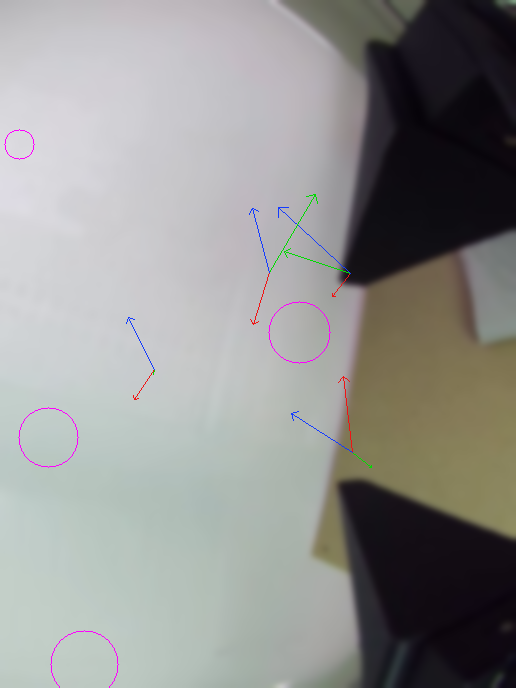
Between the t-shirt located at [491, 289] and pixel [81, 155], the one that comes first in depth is pixel [81, 155].
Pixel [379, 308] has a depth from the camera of 58.6 cm.
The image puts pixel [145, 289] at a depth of 37.9 cm.
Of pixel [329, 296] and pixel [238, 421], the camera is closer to pixel [238, 421].
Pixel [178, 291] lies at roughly 40.5 cm from the camera.
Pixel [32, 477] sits 27.1 cm from the camera.
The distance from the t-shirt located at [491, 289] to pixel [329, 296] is 28.4 cm.
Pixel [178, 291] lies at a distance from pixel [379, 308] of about 37.3 cm.
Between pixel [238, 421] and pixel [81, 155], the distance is 42.2 cm.
